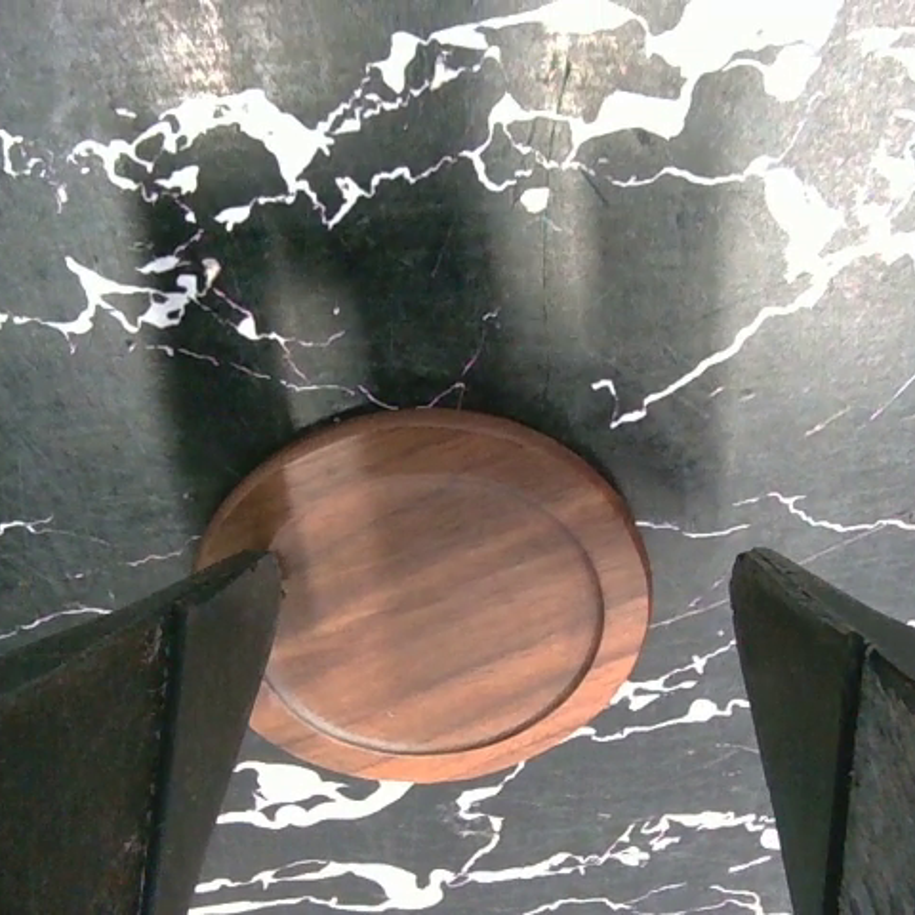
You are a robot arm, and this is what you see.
the smooth tan coaster located at (x=447, y=532) L-R distance from jaws: Left 0.9 centimeters
